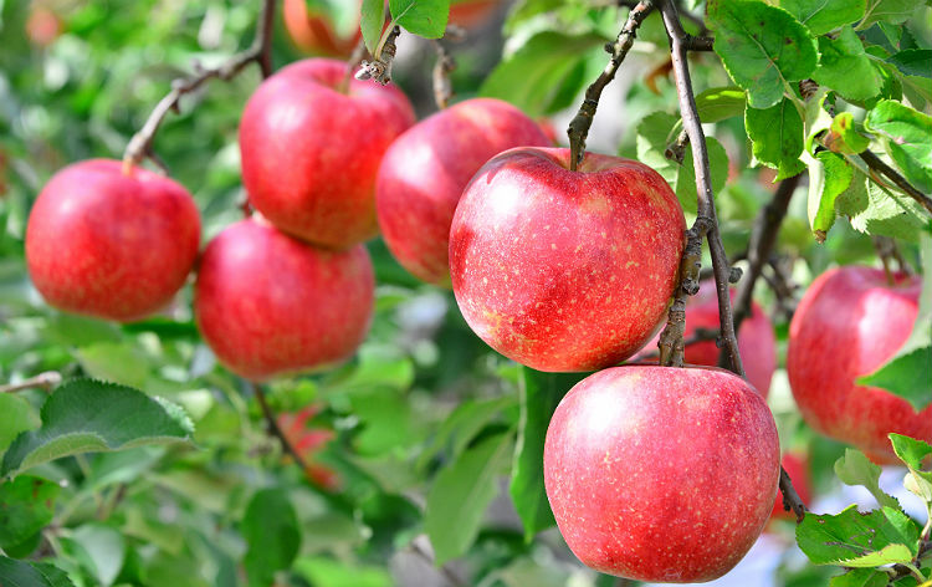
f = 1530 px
What is the depth value of the apple stem at (443, 76)? (in centimetres)
Answer: Around 73.3 cm
I'm wondering how far the partially hidden apple at (564, 256) is from the apple stem at (443, 76). (in centimetres)
Answer: Around 21.7 cm
i need the depth for the apple skin at (661, 470)
(in centimetres)
Answer: Around 52.1 cm
In this picture, how far from the camera is the green leaf at (533, 443)? (in centimetres)
Answer: Around 66.6 cm
what depth is the partially hidden apple at (564, 256) at
(in centimetres)
Answer: Around 54.1 cm
